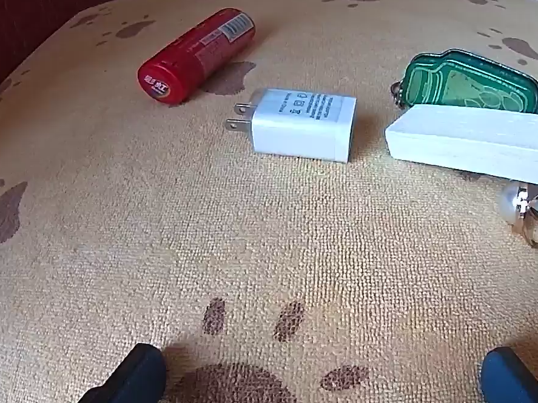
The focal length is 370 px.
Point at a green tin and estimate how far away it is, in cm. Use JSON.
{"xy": [474, 81], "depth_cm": 14.8}
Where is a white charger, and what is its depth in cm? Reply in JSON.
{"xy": [301, 125], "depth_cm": 15.1}
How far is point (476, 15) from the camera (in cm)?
30.3
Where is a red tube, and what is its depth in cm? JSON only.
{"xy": [196, 56], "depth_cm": 18.9}
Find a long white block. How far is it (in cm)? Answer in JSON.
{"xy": [494, 145], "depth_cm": 12.6}
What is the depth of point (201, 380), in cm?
10.8
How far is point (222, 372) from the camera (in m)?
0.11
